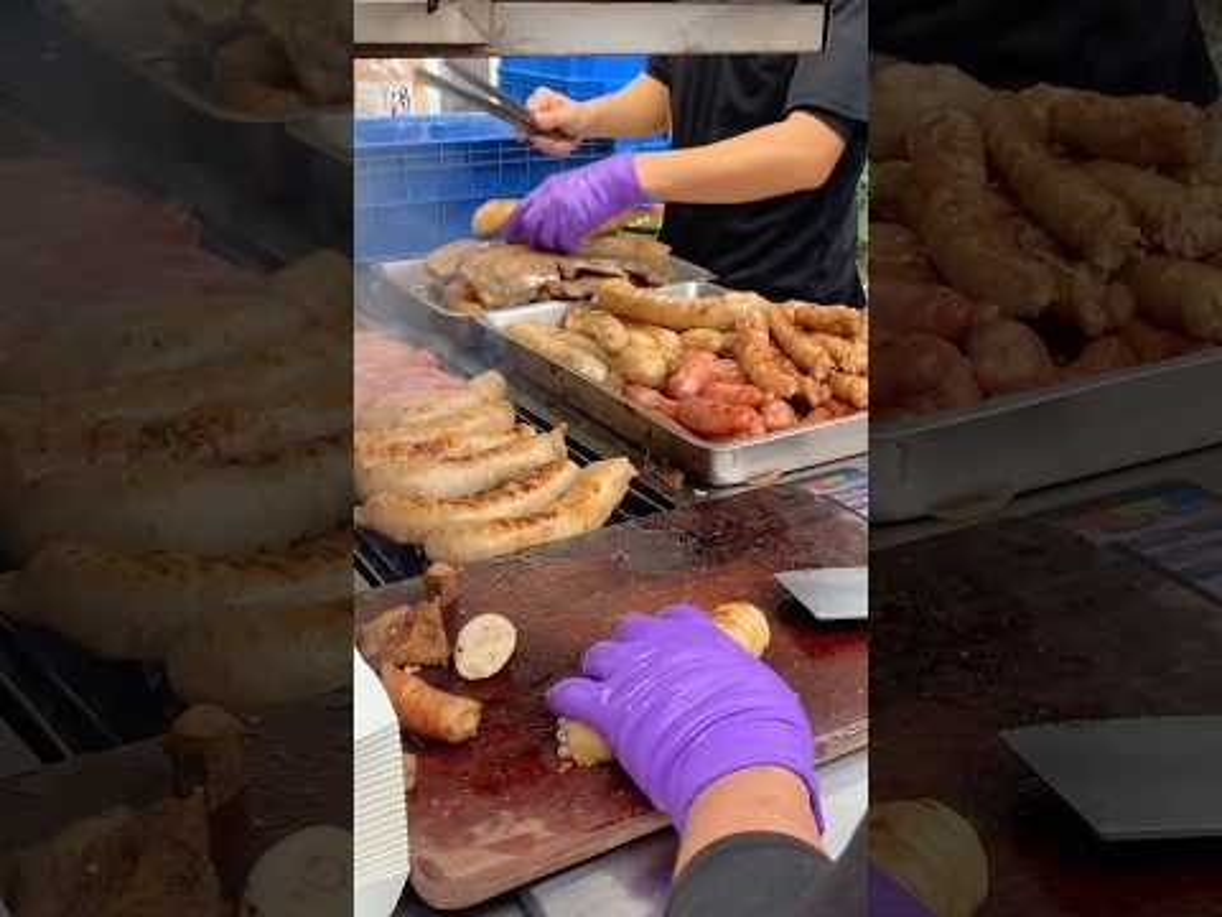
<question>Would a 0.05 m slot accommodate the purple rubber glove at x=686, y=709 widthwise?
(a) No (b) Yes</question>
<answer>a</answer>
